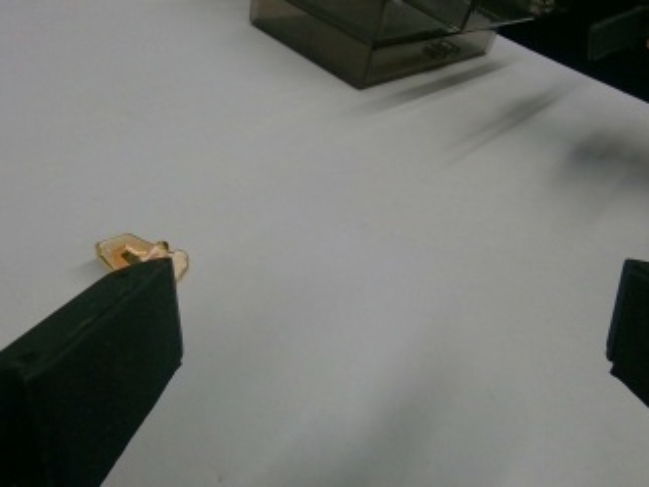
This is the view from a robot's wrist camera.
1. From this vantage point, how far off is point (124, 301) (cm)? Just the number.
7.3
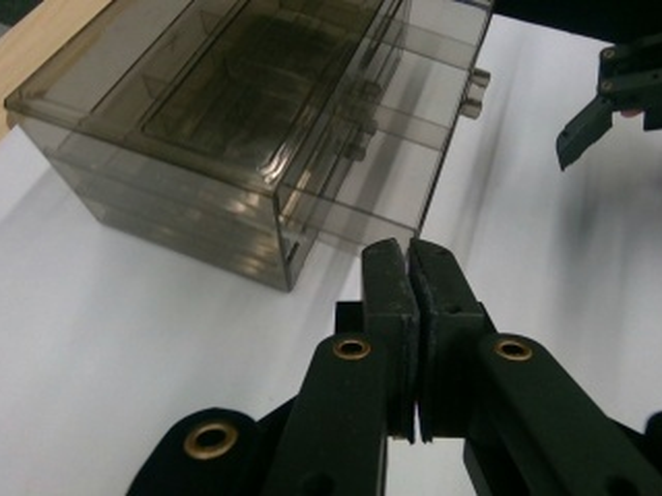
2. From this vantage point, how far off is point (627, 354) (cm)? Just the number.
26.5
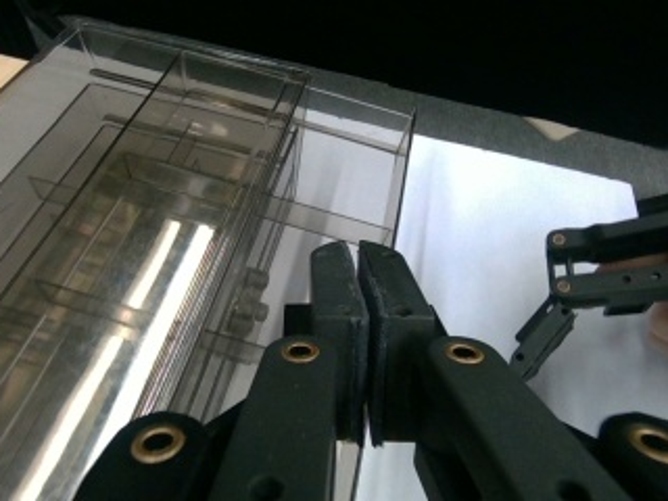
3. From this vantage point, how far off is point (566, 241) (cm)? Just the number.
20.4
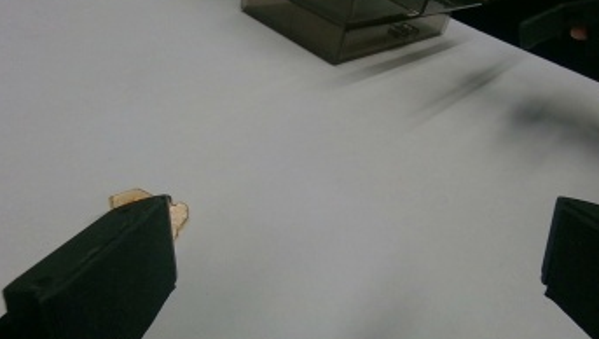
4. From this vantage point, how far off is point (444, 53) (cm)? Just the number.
44.4
